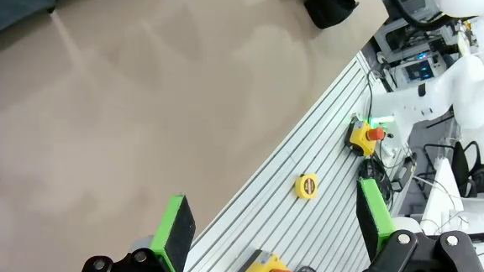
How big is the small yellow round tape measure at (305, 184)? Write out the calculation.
Real size: about 6.0 cm
Edges: (305, 174), (305, 199)
Apparent size = 199 - 174 = 25 px
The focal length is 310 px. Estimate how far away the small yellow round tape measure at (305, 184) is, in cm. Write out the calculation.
Depth = focal length * real size / apparent size = 310 * 6.0 / 25 = 74.4 cm
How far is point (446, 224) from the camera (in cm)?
102.3
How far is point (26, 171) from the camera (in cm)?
26.2
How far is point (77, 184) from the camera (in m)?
0.302
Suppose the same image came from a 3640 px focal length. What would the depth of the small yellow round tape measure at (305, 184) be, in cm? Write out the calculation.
Depth = focal length * real size / apparent size = 3640 * 6.0 / 25 = 873.6 cm
